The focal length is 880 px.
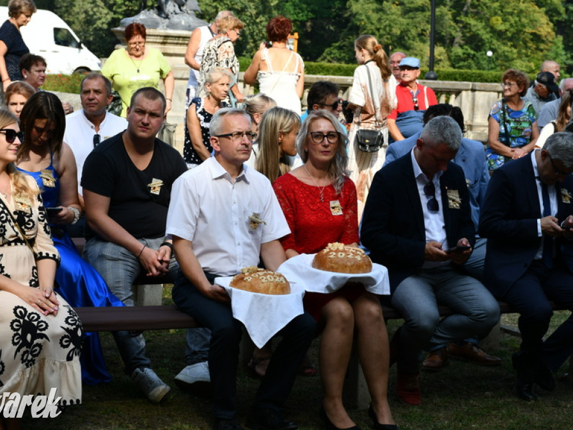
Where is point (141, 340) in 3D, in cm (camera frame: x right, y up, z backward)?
(-90, -77, -543)

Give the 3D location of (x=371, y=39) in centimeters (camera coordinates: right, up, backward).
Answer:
(89, 183, -914)

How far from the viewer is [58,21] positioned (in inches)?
1199

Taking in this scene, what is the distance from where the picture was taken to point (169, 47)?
14.1m

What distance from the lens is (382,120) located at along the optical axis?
9.20m

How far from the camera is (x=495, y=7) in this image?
49790 millimetres

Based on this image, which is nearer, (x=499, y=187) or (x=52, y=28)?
(x=499, y=187)

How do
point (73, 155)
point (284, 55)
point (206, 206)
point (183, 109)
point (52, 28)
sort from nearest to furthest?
point (206, 206), point (73, 155), point (284, 55), point (183, 109), point (52, 28)

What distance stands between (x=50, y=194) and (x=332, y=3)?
48869 millimetres

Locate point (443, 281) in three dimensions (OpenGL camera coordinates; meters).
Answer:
(1.01, -0.43, -5.68)

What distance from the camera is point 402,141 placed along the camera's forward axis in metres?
6.97

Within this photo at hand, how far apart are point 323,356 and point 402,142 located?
256cm

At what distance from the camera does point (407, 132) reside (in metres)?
9.57

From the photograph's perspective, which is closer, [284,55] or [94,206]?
[94,206]

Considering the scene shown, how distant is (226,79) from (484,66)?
4529 centimetres

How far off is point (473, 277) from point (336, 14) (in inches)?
1928

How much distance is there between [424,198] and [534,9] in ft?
156

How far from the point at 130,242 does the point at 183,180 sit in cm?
81

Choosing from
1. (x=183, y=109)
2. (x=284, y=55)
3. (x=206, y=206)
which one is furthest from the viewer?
(x=183, y=109)

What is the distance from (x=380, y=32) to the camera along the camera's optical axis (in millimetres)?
47504

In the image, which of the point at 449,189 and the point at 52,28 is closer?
the point at 449,189

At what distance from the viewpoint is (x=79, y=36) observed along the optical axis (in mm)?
47648

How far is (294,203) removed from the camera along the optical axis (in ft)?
18.2
